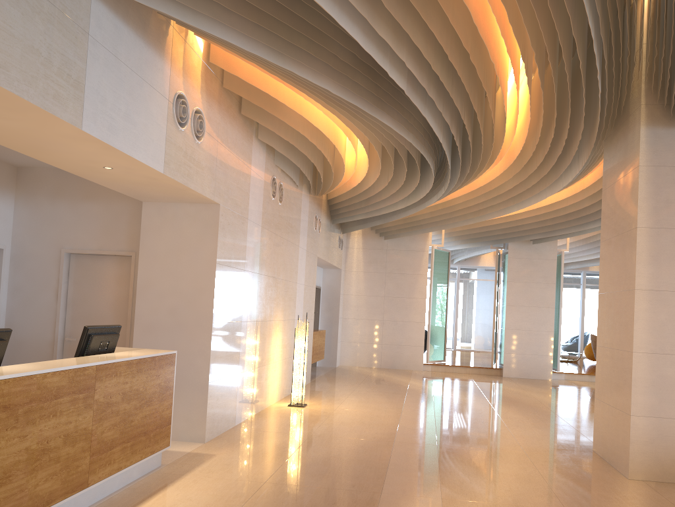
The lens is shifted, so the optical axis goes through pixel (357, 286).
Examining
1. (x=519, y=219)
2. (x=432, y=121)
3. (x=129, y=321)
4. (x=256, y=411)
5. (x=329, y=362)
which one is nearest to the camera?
(x=432, y=121)

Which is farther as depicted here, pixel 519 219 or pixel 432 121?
pixel 519 219

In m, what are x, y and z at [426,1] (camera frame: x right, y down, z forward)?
(0.53, -2.19, 4.49)

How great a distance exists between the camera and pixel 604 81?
6.30 meters

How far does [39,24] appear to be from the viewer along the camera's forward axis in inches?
133

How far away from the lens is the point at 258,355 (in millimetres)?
8196

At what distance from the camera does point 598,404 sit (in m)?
6.88

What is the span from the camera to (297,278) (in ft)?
34.1

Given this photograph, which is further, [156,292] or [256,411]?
[256,411]

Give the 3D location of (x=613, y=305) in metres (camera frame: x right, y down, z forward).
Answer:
(2.84, 0.21, 6.49)

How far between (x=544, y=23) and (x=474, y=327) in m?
19.0

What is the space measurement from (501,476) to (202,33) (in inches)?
193

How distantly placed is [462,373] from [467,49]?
11616 mm

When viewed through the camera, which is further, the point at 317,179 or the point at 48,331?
the point at 317,179

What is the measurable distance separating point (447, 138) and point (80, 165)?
166 inches

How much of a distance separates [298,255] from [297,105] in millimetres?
3582

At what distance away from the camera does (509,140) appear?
8.56m

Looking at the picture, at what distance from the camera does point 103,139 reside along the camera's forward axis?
13.4 feet

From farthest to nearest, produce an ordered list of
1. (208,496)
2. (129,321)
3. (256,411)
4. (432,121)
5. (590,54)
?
(256,411)
(590,54)
(129,321)
(432,121)
(208,496)

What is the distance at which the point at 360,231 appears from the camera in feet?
53.1

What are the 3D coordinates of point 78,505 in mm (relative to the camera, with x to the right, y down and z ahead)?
(-1959, 1525, 4095)

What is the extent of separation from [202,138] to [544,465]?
192 inches

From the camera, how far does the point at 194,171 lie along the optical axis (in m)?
5.69
